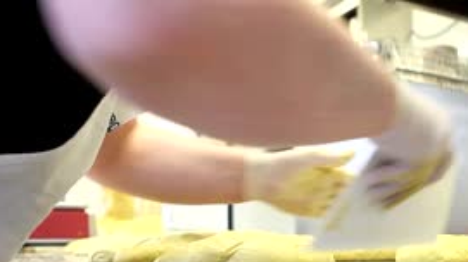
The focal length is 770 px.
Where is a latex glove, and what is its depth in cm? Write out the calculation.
Pixel: (410, 150)
Edge pixels: (385, 205), (430, 100)
Span in the image = sqrt((430 - 385)^2 + (205 - 100)^2) = 114 px
Actual span ≈ 14.0 cm
Distance = focal length * actual span / span in the image = 770 * 14.0 / 114 = 94.6 cm
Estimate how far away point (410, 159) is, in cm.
94.0
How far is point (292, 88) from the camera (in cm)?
73.6
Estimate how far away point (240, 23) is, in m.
0.696
